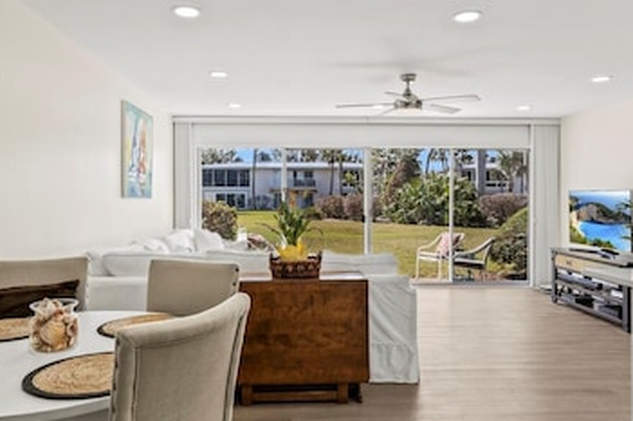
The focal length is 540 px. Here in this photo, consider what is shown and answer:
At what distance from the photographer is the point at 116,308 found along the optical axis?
3382 millimetres

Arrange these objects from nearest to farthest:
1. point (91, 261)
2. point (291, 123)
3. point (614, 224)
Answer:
point (91, 261) → point (614, 224) → point (291, 123)

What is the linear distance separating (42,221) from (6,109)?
2.46 ft

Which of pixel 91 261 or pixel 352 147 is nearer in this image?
pixel 91 261

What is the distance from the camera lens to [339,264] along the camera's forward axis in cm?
381

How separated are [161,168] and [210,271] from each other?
14.7 feet

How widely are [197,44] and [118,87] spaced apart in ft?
4.37

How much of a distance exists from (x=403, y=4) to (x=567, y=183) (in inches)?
212

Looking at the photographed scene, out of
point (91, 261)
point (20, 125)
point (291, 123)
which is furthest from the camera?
point (291, 123)

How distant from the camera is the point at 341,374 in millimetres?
3296

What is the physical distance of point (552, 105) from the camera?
658 centimetres

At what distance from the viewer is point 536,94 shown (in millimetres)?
5857

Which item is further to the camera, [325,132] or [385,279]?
[325,132]

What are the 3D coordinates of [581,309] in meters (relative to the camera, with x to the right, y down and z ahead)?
(2.87, 1.07, 5.98)

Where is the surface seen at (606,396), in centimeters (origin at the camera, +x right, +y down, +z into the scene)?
(180, 115, 343)

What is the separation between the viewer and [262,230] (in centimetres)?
777

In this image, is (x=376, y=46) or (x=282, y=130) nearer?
(x=376, y=46)

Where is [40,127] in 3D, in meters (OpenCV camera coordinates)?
(-1.69, -0.51, 3.26)

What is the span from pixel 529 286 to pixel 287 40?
544cm

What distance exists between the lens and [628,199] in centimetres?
583

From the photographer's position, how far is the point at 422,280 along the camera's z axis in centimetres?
764

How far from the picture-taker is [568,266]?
249 inches

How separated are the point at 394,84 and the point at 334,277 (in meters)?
2.47
